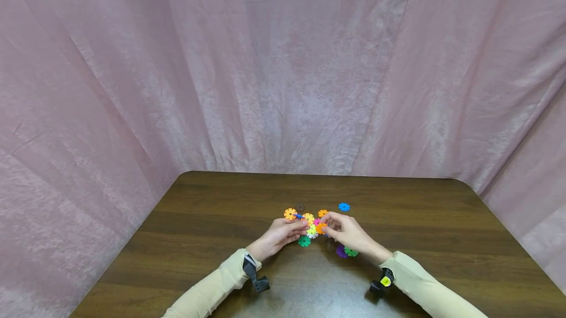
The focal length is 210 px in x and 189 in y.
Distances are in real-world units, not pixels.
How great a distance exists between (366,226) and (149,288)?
551 mm

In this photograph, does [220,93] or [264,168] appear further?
[264,168]

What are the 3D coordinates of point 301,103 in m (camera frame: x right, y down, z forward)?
(0.044, -0.164, 0.583)

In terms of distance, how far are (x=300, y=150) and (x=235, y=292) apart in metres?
0.452

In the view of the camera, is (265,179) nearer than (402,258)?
No

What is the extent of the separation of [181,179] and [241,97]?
0.437 meters

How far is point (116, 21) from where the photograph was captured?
1.521 ft

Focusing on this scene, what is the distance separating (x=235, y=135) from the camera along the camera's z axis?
684 mm

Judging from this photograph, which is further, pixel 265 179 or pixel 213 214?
pixel 265 179

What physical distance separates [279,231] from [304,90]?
0.391 meters

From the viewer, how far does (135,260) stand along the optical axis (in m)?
0.536

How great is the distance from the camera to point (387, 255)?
0.419 m

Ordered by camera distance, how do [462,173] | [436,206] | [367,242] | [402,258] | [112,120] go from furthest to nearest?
[462,173] > [436,206] > [112,120] > [367,242] > [402,258]

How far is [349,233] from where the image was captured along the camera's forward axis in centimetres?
45.9

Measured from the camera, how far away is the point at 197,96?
60.4 centimetres

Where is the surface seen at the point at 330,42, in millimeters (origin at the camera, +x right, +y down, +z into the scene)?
(99, -283, 470)

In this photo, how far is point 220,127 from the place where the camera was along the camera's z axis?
675 mm

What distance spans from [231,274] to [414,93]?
2.026ft

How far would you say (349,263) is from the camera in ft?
1.656

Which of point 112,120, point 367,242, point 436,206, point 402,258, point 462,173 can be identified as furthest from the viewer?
point 462,173

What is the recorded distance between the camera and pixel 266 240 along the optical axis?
18.43 inches

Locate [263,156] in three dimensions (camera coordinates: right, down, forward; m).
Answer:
(-0.077, -0.006, 0.739)

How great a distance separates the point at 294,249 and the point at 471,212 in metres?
0.518
